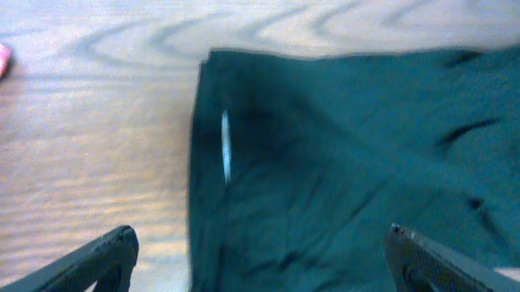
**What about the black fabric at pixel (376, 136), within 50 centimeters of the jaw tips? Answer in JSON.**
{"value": true}

